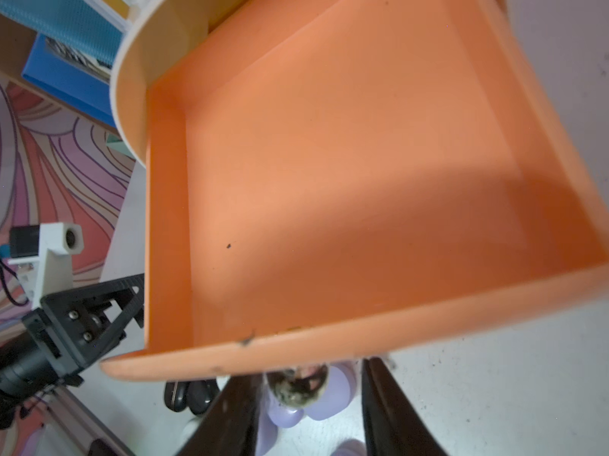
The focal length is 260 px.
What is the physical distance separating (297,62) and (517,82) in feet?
0.382

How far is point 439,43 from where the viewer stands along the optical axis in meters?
0.110

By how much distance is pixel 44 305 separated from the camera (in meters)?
0.226

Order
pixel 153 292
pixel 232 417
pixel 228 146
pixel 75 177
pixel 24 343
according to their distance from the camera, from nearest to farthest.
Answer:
1. pixel 232 417
2. pixel 153 292
3. pixel 228 146
4. pixel 24 343
5. pixel 75 177

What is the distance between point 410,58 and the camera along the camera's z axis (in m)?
0.117

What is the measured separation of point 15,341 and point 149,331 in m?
0.238

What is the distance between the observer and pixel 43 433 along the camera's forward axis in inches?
21.55

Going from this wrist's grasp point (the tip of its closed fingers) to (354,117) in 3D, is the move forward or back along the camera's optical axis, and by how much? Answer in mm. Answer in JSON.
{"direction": "forward", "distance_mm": 30}

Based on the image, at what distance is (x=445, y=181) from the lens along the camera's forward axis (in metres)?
0.097

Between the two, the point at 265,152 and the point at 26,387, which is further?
the point at 26,387

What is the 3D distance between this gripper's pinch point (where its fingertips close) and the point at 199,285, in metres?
0.091

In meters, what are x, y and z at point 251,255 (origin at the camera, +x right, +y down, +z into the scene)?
(-0.028, 0.014, 0.140)

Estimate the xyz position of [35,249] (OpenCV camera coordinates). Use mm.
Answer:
(-268, 20, 268)

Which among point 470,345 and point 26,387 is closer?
point 470,345

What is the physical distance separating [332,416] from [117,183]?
0.679m

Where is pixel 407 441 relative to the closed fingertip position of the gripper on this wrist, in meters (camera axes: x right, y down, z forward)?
(0.019, -0.005, -0.038)

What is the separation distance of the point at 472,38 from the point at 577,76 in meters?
0.251

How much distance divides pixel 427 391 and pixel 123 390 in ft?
1.624

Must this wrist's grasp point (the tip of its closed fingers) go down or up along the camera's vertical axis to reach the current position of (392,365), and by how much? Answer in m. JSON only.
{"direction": "down", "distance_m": 0.080}

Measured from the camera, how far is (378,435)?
0.068 m

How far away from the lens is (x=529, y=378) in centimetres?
20.2

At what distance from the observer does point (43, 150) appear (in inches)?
21.23

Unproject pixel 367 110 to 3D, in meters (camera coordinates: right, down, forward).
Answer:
(0.031, -0.054, 0.123)

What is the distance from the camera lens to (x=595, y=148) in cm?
21.3

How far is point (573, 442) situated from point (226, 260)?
28.2 cm

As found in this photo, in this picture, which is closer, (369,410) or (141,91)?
(369,410)

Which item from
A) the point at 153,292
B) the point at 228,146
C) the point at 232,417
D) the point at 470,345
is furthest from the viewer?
the point at 470,345
